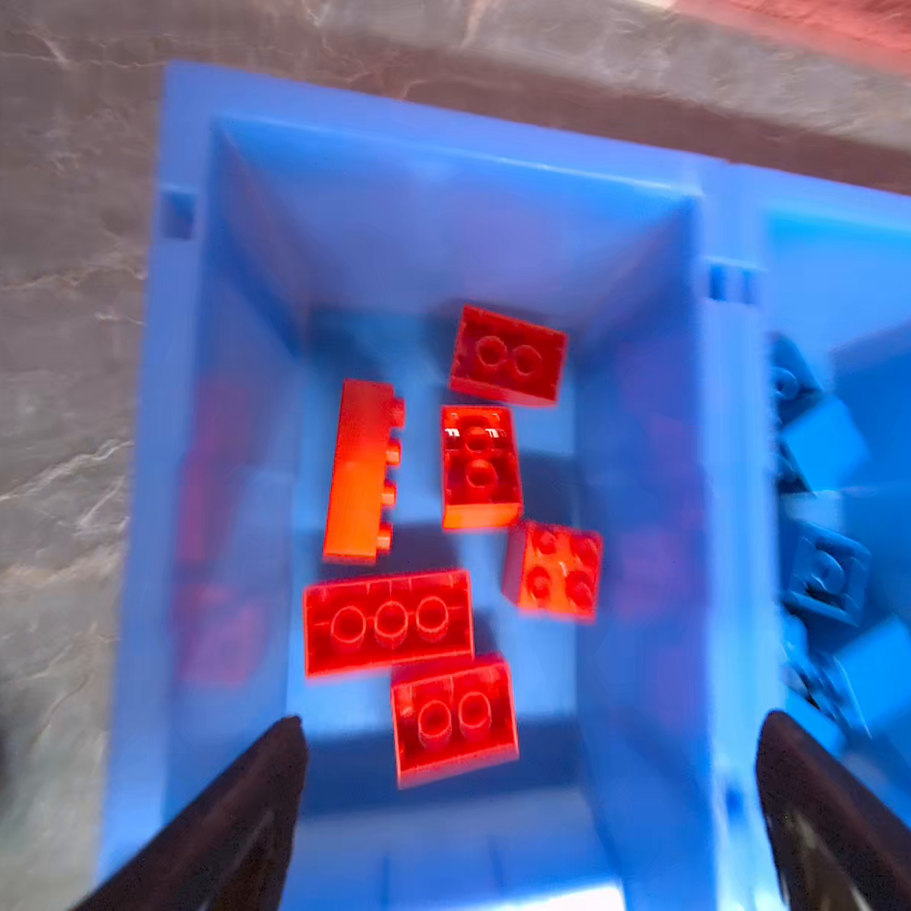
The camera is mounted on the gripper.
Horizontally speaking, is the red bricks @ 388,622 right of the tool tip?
No.
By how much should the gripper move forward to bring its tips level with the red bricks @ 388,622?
Measured along the approach axis, the fingertips are short of the red bricks @ 388,622 by 9.2 cm.
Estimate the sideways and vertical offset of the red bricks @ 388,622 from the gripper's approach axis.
To center the red bricks @ 388,622 on the tool axis, the gripper moves 5.7 cm to the left and 6.3 cm down.
